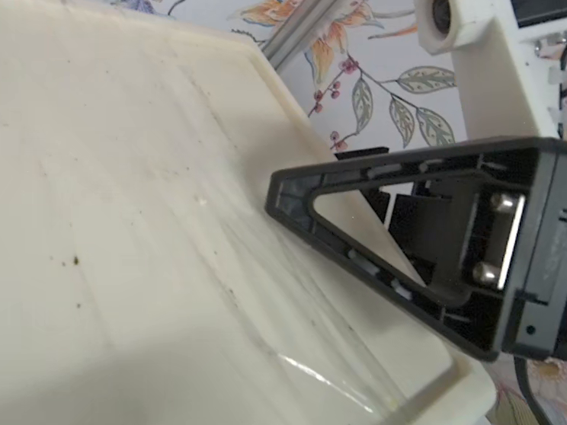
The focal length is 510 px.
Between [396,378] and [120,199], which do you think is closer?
[120,199]

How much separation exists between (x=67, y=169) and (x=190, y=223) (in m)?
0.044

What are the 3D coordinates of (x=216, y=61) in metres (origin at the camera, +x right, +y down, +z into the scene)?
(-0.033, -0.067, 0.241)

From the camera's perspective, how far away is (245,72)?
254 millimetres

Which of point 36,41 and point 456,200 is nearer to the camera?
point 36,41

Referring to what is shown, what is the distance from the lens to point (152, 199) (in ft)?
0.521

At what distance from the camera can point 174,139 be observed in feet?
0.608

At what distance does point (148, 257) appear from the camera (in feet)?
0.474

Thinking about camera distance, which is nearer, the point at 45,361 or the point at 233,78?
the point at 45,361

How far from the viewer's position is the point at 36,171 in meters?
0.130

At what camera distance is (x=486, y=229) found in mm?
180

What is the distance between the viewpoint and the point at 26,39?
15.5 cm

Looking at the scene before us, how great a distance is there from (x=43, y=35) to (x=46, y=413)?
0.122 meters

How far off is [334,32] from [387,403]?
2.350 ft

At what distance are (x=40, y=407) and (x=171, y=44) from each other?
0.544 feet

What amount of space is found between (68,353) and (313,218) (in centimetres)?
9.9

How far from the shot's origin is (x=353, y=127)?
82.4cm

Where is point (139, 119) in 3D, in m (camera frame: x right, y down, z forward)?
(-0.052, -0.032, 0.178)

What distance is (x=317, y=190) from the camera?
181 mm

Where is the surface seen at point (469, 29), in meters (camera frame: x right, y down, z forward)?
(0.067, -0.067, 0.223)

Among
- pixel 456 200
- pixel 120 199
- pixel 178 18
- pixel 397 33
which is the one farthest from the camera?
pixel 397 33

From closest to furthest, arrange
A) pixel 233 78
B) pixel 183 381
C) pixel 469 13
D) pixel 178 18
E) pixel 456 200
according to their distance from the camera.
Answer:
pixel 183 381
pixel 456 200
pixel 469 13
pixel 233 78
pixel 178 18

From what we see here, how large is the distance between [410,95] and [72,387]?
0.731 m
